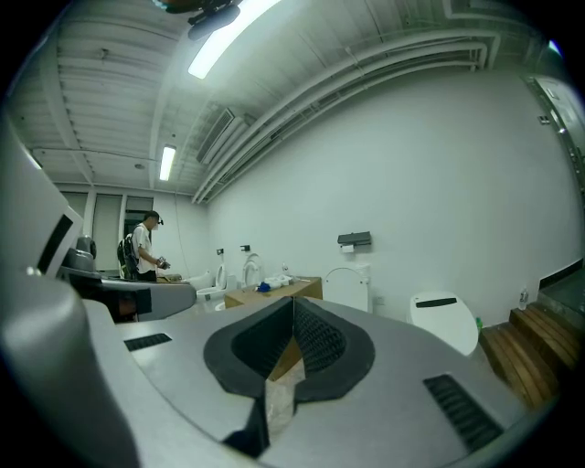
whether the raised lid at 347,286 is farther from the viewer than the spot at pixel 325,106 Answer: no
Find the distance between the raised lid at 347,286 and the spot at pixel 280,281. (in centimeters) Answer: 69.9 centimeters
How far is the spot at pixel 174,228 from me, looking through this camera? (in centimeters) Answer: 301.4 centimeters
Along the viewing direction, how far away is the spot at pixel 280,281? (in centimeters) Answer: 138.2 centimeters
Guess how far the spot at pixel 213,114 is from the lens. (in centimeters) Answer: 141.5 centimeters
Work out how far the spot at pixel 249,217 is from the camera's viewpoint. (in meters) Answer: 2.287 meters
